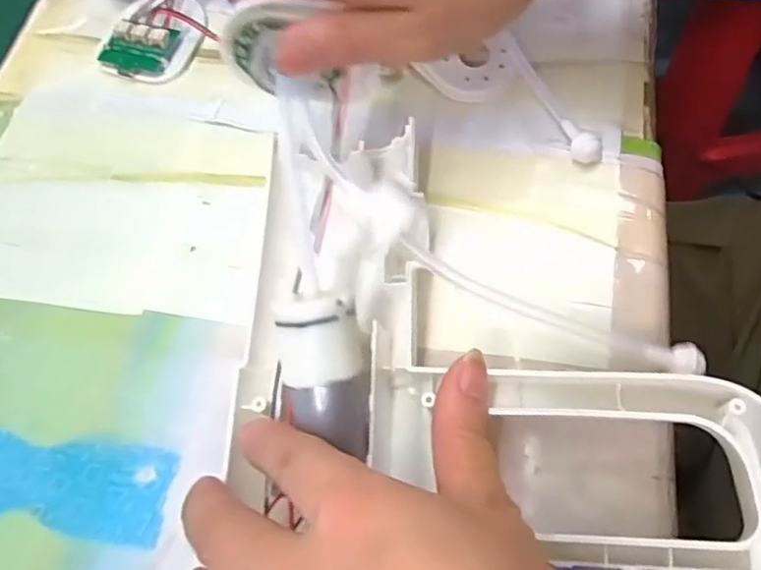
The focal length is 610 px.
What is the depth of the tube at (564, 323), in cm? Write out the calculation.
Edge pixels: (411, 257), (706, 367)
Physical span ≈ 11.5 cm
Span in the image = sqrt((706 - 411)^2 + (367 - 257)^2) = 315 px
Distance = focal length * physical span / span in the image = 610 * 11.5 / 315 = 22.3 cm
